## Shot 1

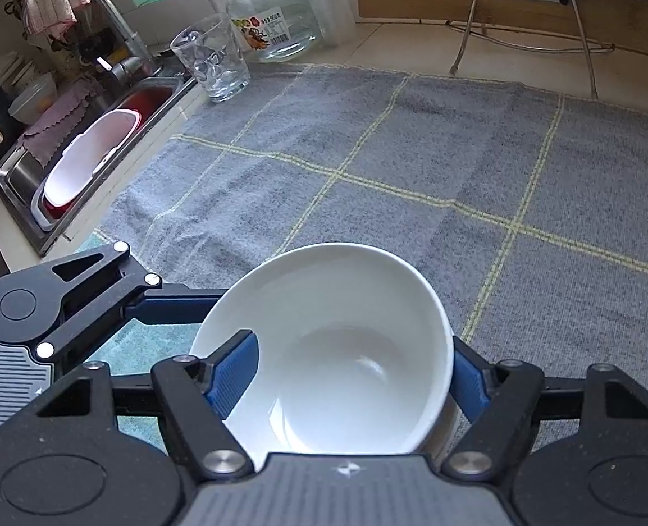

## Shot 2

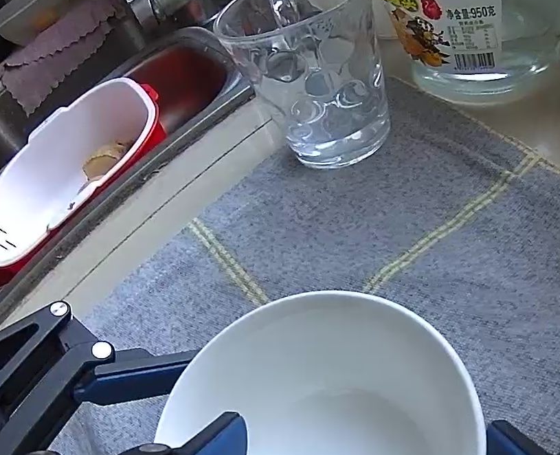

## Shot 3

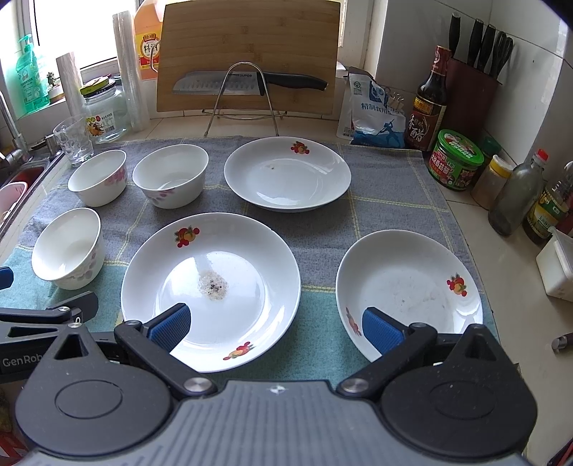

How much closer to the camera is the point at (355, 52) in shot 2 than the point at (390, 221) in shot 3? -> 107mm
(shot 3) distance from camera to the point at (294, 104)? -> approximately 453mm
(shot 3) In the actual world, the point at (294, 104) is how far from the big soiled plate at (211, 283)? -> approximately 356mm
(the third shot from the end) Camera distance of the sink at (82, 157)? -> approximately 662mm
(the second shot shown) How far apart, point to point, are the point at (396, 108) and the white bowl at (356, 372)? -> approximately 190mm
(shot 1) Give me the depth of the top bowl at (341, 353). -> approximately 161mm
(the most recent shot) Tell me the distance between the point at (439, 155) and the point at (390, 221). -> approximately 188mm
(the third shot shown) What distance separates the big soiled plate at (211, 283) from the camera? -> approximately 291mm
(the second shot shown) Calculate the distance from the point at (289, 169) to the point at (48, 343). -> approximately 170mm
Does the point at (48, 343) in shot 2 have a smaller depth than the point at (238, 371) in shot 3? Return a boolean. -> true
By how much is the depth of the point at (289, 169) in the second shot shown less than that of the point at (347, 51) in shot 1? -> 165mm
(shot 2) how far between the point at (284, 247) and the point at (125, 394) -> approximately 116mm
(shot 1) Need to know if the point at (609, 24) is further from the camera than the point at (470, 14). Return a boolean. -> false
